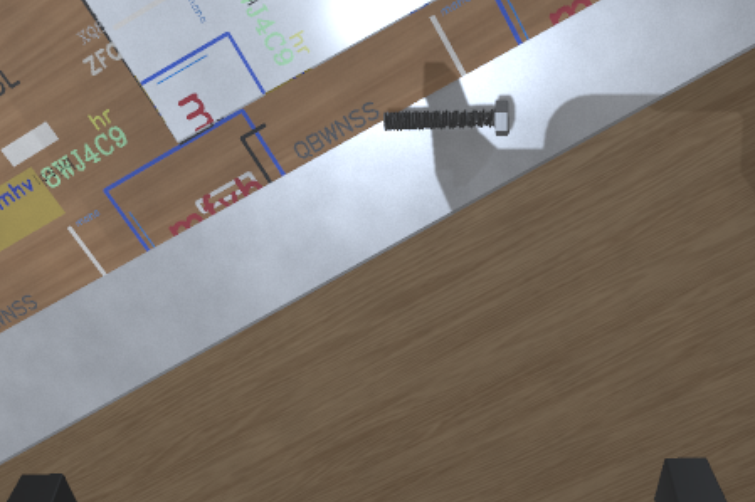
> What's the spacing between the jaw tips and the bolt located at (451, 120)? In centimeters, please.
The gap from the gripper tips to the bolt located at (451, 120) is around 23.2 cm.
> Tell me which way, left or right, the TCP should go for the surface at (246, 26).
Relative to my fingers, the surface at (246, 26) is on my left.
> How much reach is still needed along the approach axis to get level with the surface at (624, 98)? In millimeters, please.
The forward offset of the surface at (624, 98) from the gripper's fingertips along the gripper's axis is 226 mm.
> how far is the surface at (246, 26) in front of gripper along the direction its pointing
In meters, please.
Along the gripper's pointing direction, the surface at (246, 26) lies ahead of the fingertips by 0.221 m.
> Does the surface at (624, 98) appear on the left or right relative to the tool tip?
For alignment with the surface at (624, 98), the direction of travel is right.
